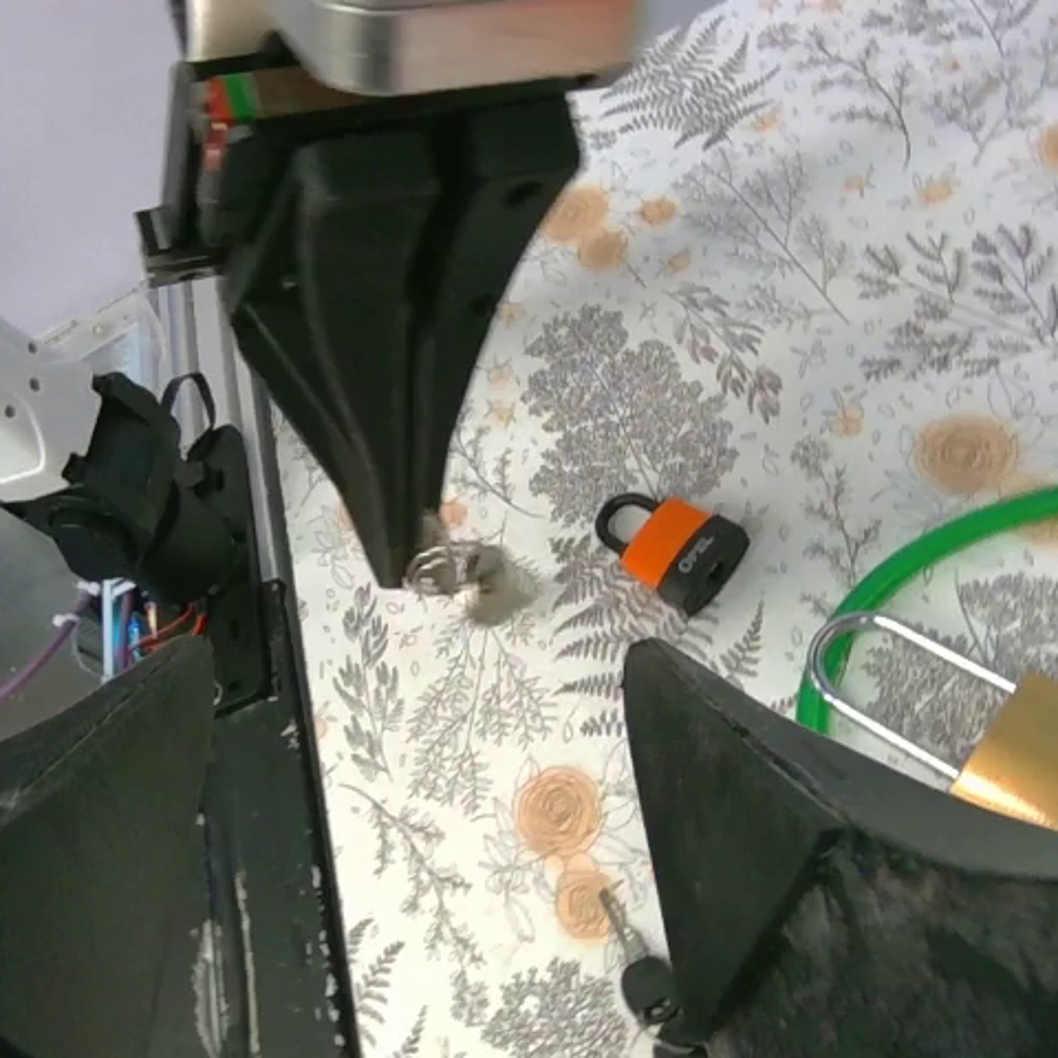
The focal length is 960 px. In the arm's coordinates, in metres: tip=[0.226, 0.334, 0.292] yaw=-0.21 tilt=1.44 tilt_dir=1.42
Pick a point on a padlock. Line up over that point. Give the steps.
Padlock: pixel (1048, 772)
Going straight down, the gripper lands at: (740, 930)
Offset right in the image ≈ 0.117 m
Offset up in the image ≈ 0.041 m
Image right, in the arm's axes = (cos(yaw), sin(yaw)) = (cos(-0.21), sin(-0.21)) = (0.978, -0.208)
Image up, in the arm's axes = (-sin(yaw), cos(yaw)) = (0.208, 0.978)
Move = offset right × image right + offset up × image up = 0.117 × (0.978, -0.208) + 0.041 × (0.208, 0.978) = (0.123, 0.016) m
Target = tip + move = (0.226, 0.334) + (0.123, 0.016) = (0.349, 0.350) m
Distance to move = √(0.123² + 0.016²) = 0.124 m
Lined up already (within 0.02 m)? 0.124 ≥ 0.02, so no
